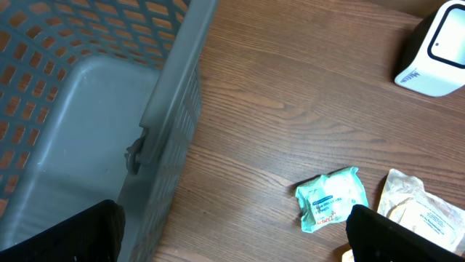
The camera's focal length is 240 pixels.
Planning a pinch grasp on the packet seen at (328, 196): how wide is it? Something like 7 centimeters.
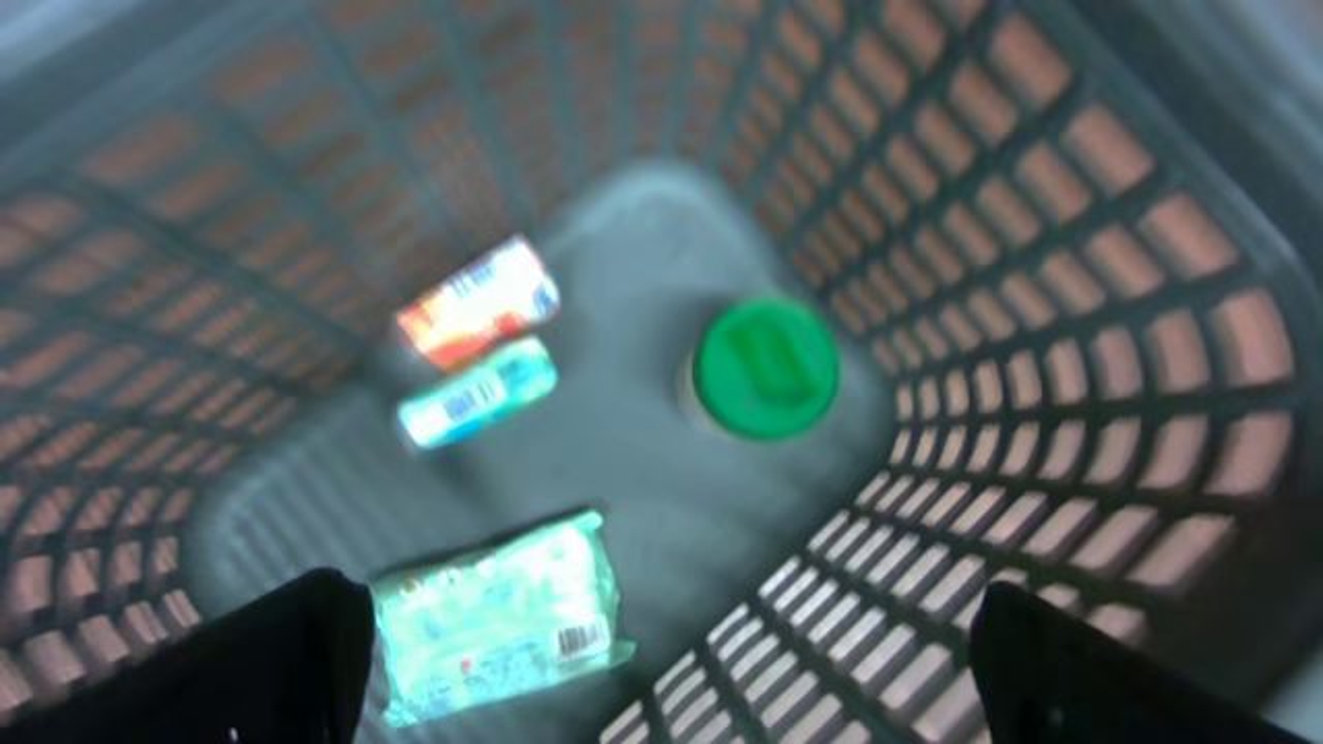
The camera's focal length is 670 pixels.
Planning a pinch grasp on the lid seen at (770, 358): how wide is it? Something like 7 centimeters.
